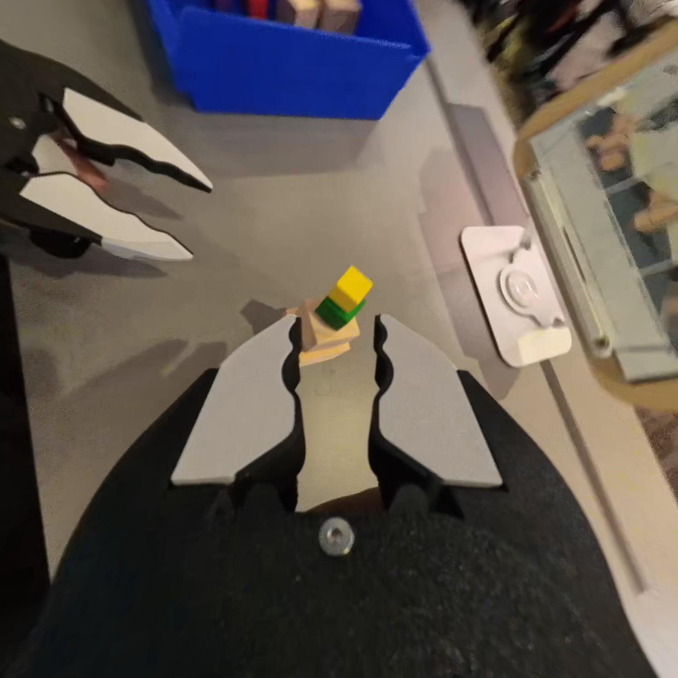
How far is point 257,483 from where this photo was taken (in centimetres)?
6.5

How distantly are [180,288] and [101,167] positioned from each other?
0.469ft

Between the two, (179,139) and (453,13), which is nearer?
(179,139)

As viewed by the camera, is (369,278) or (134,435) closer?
(134,435)

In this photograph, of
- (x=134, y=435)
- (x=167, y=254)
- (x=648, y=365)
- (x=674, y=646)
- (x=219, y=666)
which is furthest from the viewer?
(x=674, y=646)

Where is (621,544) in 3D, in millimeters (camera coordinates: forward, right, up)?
(397, 395, -286)

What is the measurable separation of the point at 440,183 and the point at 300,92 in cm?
23.9

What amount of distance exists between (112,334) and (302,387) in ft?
0.579

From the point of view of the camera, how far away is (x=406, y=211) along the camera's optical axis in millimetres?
413

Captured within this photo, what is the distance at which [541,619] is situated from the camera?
0.133 feet

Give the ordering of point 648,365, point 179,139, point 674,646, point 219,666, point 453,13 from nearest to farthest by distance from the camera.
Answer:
point 219,666
point 648,365
point 179,139
point 674,646
point 453,13

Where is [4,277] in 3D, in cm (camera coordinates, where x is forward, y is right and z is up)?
(34.7, -40.3, 7.5)

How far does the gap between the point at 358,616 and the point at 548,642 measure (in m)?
0.026

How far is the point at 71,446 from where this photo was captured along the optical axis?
224 mm

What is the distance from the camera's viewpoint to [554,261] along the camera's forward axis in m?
0.306

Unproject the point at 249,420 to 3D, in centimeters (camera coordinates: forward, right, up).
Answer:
(7.5, -2.3, -2.1)

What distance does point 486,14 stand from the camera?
220.5cm

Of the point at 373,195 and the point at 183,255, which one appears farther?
the point at 373,195

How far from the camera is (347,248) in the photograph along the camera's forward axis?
362 mm

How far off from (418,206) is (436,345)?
0.700 feet

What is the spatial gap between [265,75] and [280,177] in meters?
0.098

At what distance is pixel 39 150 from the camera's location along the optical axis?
0.182 m

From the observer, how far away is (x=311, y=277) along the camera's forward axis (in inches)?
13.15
